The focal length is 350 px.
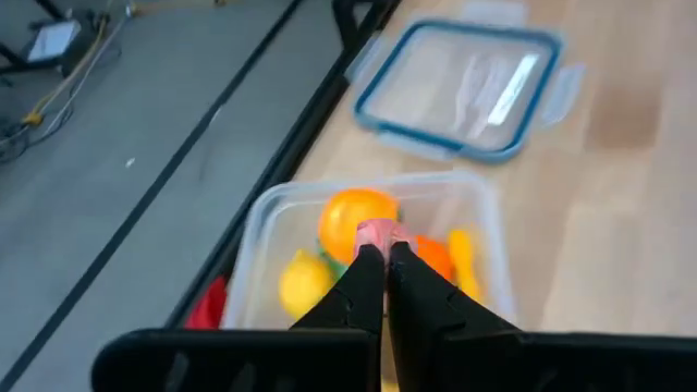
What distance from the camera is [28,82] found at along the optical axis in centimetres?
252.9

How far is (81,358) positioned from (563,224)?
1.644 meters

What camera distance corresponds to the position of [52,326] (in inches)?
54.33

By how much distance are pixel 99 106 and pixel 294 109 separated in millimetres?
1361

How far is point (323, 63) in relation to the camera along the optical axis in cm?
180.7

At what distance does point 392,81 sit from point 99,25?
10.882 ft

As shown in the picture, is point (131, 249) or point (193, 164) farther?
point (193, 164)

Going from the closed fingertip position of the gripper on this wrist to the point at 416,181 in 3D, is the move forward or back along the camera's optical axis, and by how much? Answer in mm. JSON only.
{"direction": "forward", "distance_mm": 142}

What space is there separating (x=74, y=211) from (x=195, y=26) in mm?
1406

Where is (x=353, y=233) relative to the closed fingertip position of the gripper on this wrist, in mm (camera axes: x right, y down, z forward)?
(-9, 2, 111)

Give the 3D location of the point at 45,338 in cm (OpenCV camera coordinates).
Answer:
(-118.2, 53.5, 134.6)

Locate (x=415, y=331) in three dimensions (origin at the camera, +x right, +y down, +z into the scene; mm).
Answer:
(13, 26, 70)

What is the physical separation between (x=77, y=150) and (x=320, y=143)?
2.199 m

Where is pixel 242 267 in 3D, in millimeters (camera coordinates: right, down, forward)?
(-73, 45, 236)

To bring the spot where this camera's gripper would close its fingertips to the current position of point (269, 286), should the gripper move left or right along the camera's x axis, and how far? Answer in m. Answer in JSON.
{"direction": "left", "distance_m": 0.071}

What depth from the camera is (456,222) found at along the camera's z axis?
0.288m

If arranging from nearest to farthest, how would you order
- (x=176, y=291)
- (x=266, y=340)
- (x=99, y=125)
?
(x=266, y=340) → (x=176, y=291) → (x=99, y=125)

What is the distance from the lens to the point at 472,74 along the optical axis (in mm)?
358

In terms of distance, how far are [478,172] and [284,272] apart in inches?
7.22

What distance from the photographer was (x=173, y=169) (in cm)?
165.3

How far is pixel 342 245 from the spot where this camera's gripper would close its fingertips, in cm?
11.7

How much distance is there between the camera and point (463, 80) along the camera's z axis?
1.171 feet

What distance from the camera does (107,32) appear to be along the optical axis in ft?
8.668

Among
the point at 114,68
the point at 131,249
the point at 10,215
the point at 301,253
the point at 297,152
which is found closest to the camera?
the point at 301,253

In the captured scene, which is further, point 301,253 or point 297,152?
point 297,152

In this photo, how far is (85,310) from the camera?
4.555 ft
